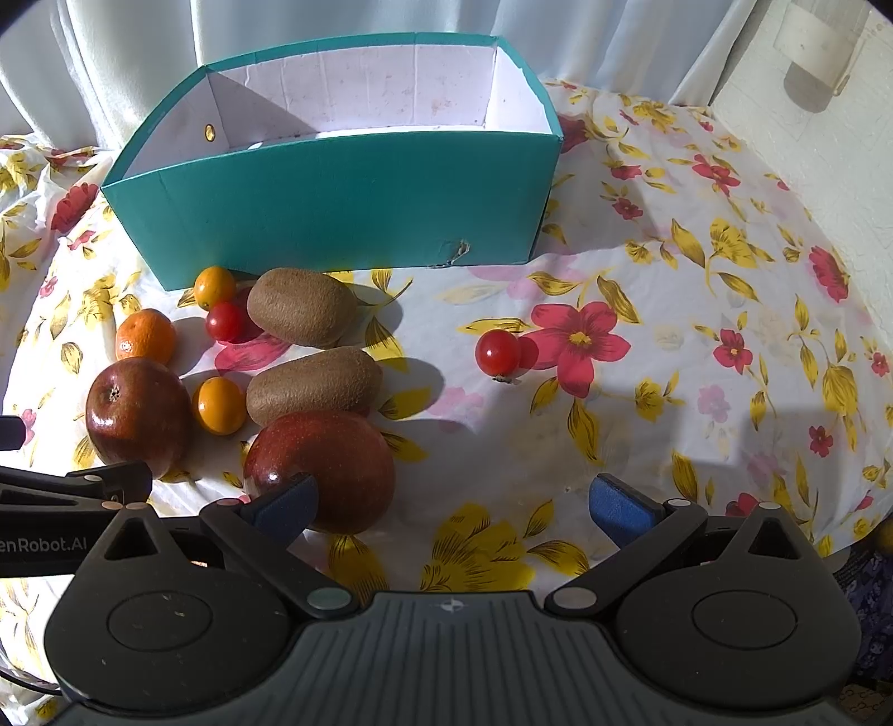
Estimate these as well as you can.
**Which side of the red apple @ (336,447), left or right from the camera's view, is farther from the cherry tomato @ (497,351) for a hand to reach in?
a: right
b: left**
b

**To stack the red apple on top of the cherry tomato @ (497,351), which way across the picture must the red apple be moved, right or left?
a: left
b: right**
b

